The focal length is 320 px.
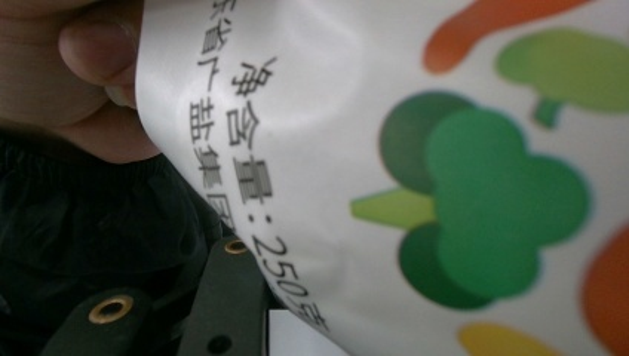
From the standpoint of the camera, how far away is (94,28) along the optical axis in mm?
75

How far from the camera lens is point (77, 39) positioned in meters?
0.075

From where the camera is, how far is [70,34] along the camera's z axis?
7.4cm
